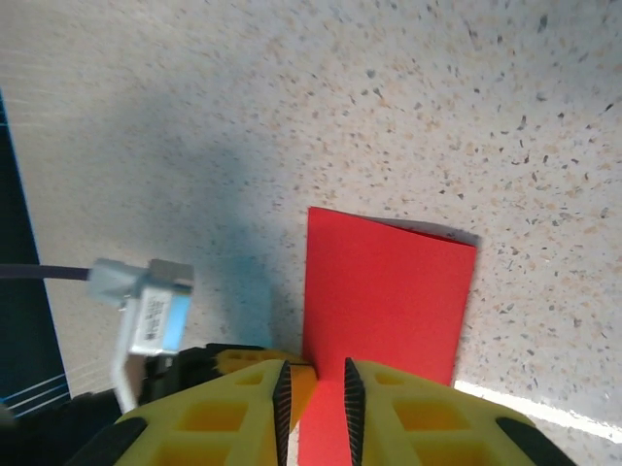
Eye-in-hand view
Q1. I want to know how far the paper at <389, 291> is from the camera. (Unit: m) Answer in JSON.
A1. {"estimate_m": 0.201}

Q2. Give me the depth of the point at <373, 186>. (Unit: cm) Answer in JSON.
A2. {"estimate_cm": 19.4}

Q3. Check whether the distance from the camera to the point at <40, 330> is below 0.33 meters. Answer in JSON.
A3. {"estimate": false}

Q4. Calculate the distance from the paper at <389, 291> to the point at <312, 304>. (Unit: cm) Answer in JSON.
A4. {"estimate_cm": 5.7}

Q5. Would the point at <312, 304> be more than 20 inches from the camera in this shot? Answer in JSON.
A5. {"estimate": false}

